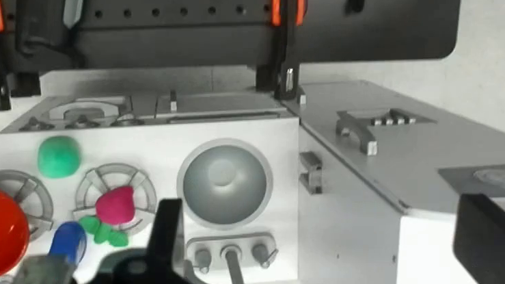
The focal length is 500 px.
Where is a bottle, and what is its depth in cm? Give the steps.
Pixel: (69, 241)
Opposite edges: (54, 234), (85, 248)
Span in pixels = √((85 − 54)² + (248 − 234)²) = 34 px
Physical span ≈ 5.4 cm
Distance from the camera = focal length × physical span / span in pixels = 500 × 5.4 / 34 = 79.4 cm
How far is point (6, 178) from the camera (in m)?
0.802
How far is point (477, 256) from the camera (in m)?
0.150
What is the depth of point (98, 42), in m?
0.439
